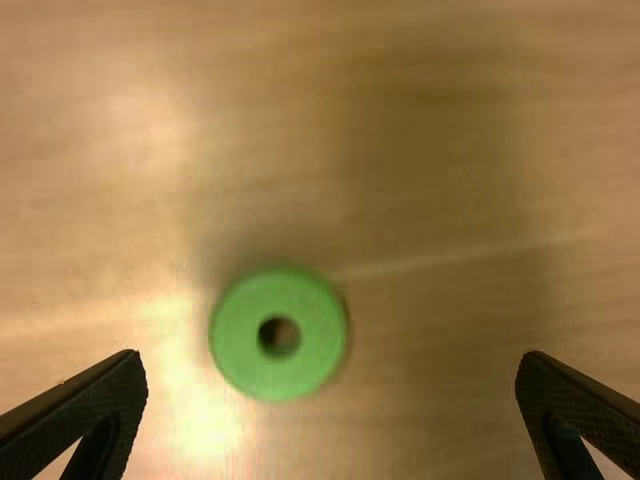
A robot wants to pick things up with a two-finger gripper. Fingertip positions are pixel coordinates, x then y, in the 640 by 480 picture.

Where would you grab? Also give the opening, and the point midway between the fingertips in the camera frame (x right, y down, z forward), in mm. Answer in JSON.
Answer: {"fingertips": [[189, 322], [364, 330]], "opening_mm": 69, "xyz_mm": [-18, 35, 155]}

